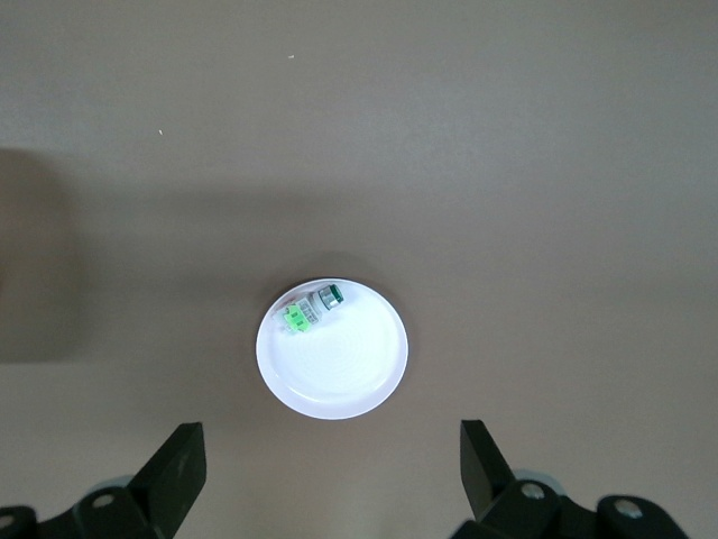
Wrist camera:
(1) Estimate the distance between the camera and the plate at (338, 376).
Solution: 0.552m.
(2) What depth would a depth sensor at the camera report for the surface at (595, 106)?
Solution: 0.485m.
(3) I want to know how far the surface at (224, 318) is from the camera.
Solution: 0.533m.
(4) What is the Euclidean distance between the surface at (589, 128) and the plate at (338, 376)?
Solution: 0.418m.
(5) What's the camera depth reading for the surface at (286, 61)?
Solution: 0.467m.
